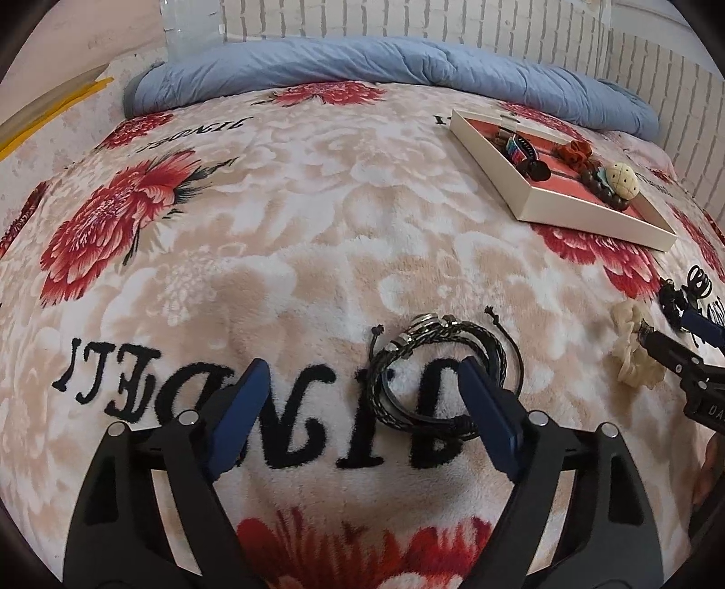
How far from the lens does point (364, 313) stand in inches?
6.02

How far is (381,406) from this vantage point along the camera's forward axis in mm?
119

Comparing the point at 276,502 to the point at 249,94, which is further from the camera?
the point at 249,94

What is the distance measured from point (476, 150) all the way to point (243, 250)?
0.891 ft

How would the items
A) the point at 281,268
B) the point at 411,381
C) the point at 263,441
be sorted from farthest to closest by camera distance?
the point at 281,268 → the point at 411,381 → the point at 263,441

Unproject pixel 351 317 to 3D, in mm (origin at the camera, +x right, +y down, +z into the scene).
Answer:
(-6, 16, 151)

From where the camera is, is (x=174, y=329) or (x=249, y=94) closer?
(x=174, y=329)

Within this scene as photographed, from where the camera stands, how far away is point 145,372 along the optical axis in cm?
12.0

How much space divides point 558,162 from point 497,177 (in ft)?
0.740

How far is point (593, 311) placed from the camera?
0.518ft

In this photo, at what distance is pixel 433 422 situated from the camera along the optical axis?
11.2 centimetres

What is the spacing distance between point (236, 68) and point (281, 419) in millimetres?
834

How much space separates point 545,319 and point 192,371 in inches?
8.40

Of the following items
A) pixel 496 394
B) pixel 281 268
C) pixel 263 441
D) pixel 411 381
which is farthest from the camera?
pixel 281 268

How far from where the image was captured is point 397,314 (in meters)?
0.154

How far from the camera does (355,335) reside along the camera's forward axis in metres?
0.144

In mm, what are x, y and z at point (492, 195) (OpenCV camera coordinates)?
(127, -92, 242)

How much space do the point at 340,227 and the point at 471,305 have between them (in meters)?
0.104

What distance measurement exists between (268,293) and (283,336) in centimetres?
3.1

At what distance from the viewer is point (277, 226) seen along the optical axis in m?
0.197

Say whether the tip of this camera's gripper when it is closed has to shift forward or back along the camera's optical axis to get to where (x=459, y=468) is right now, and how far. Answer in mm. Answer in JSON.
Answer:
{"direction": "back", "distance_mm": 31}

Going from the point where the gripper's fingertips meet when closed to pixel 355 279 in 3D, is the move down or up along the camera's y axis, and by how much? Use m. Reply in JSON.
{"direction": "up", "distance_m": 0.040}

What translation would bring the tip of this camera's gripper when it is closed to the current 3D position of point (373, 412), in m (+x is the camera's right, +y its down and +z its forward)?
(0.005, 0.021, -0.012)

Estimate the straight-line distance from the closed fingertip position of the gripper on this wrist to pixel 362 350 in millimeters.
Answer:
9

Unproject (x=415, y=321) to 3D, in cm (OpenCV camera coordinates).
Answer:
(2.8, 1.7, 14.4)

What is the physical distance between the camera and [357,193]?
0.741 ft

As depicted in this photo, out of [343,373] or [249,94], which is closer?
[343,373]
